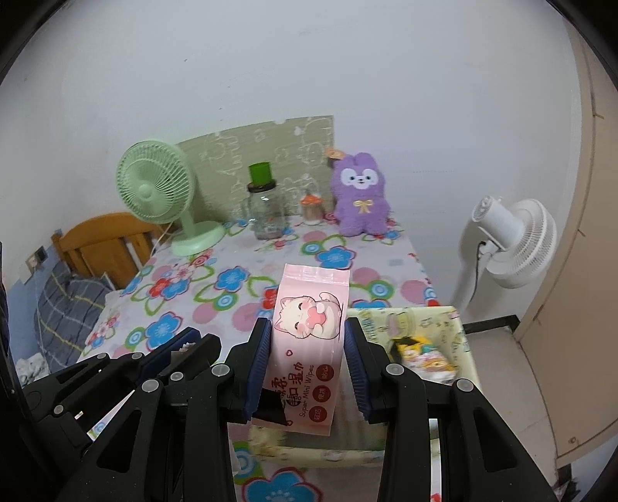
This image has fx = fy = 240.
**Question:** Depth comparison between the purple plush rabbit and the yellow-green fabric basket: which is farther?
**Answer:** the purple plush rabbit

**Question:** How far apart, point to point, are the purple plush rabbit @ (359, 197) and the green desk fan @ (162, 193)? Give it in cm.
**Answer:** 44.7 cm

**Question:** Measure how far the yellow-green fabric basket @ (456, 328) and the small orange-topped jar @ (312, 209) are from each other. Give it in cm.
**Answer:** 46.6 cm

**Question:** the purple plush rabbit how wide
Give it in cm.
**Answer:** 13.4 cm

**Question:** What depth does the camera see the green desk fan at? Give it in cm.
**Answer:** 43.6 cm

